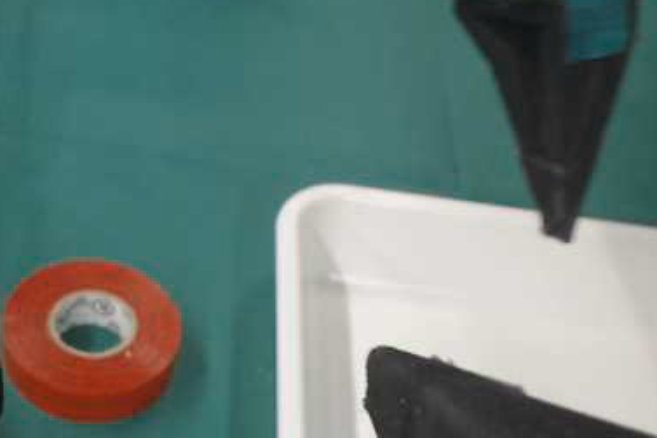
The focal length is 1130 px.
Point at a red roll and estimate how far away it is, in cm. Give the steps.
Position in the image: (79, 386)
Edge pixels: (2, 341), (180, 341)
Apparent size = 180 - 2 = 178 px
Real size ≈ 7.1 cm
Depth = focal length · real size / apparent size = 1130 · 7.1 / 178 = 45.1 cm
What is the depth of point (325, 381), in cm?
47.6
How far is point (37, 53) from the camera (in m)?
0.599
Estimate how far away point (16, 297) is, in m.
0.460
